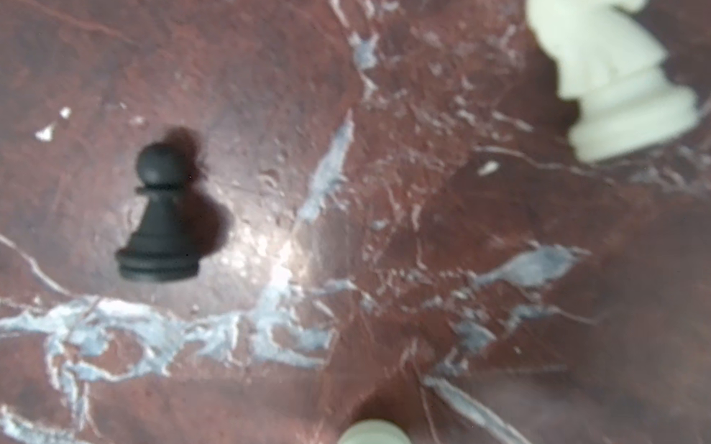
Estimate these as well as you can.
What's the 3D distance the spot at <218, 81> to the spot at <368, 343> (m)?

0.059 m

What is the distance between the camera and the spot at <330, 218> (m)?

0.098 m

the depth at the spot at <286, 343> (m)?

0.108 m

Along the viewing direction, how far away is the spot at <144, 390> (m)?

0.118 m

If I'm looking through this camera, how far away is the spot at <368, 343> (m)?

0.106 m

